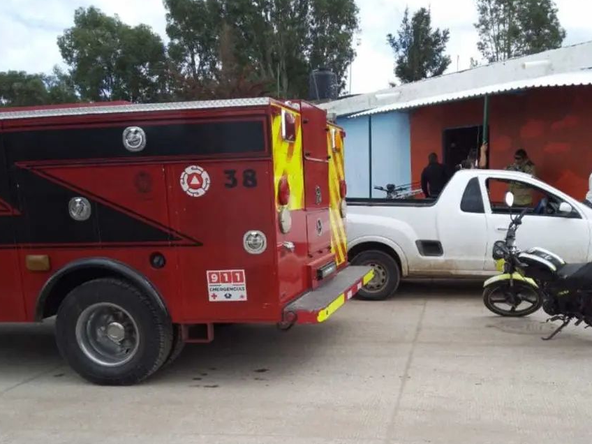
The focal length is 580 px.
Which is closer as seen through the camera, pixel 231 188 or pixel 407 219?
pixel 231 188

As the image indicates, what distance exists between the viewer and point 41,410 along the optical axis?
4403 mm

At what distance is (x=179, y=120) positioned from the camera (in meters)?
4.40

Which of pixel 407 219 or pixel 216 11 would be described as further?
pixel 216 11

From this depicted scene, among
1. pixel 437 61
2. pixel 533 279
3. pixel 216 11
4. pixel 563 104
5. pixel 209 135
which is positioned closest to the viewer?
pixel 209 135

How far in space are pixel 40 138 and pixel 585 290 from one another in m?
4.83

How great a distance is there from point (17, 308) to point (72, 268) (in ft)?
2.28

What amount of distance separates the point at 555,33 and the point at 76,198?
4098cm

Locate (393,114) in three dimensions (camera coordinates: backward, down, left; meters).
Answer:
(-15.93, -2.99, -2.72)

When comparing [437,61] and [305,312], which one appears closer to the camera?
[305,312]

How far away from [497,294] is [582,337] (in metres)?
1.05

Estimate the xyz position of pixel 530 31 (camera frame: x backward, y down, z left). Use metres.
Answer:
(-38.72, -13.16, -16.22)

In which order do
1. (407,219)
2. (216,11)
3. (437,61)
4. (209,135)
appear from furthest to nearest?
(437,61)
(216,11)
(407,219)
(209,135)

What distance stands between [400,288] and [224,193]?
4.46 meters

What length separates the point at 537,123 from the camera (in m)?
11.3

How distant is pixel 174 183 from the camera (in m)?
4.51

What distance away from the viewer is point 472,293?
775cm

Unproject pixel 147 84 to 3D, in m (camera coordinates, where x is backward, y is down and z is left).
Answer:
(-42.02, -9.74, 10.40)

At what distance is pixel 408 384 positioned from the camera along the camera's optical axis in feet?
14.6

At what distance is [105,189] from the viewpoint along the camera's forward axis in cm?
462

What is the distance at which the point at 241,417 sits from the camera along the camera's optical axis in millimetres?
4036

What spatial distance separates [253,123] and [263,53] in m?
33.3

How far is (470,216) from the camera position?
23.2 feet
